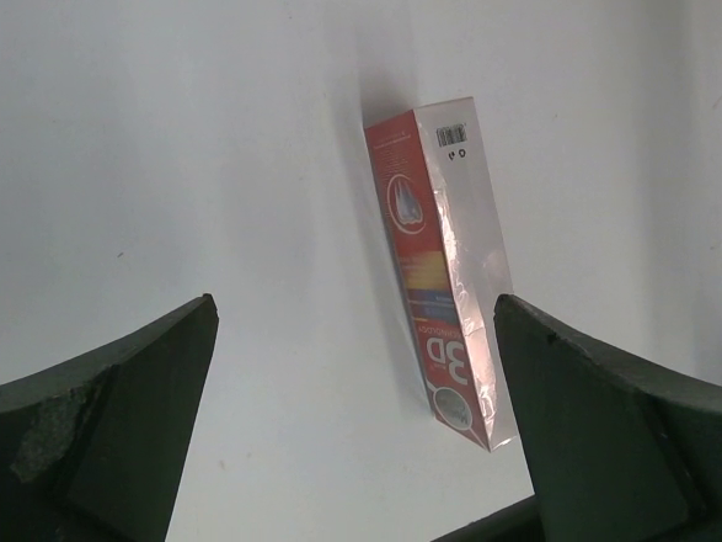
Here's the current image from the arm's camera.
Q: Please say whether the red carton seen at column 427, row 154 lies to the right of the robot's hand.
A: yes
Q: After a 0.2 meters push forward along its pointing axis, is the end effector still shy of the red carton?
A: no
